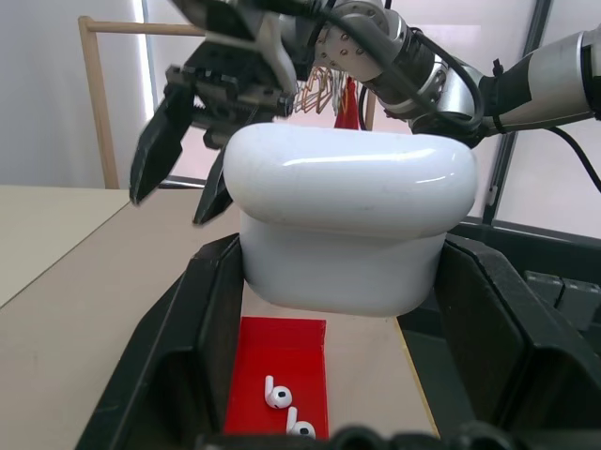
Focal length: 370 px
How far is it from the case at (347, 216) over to the point at (348, 331), in cm? Leave out the unit.
29.0

Which is farther from the spot the photo was taken from, the point at (348, 331) or the case at (347, 216)?
point at (348, 331)

I want to know how far the point at (462, 254) is from the point at (156, 327). [cm] Leave out the unit.
6.5

Looking at this photo, would you say the point at (220, 43) is nearer to the camera than the point at (407, 232)? (yes/no)
No.

Please tell me the depth of the point at (112, 168) as seen from the camera. [cm] Leave out the unit.
100.8

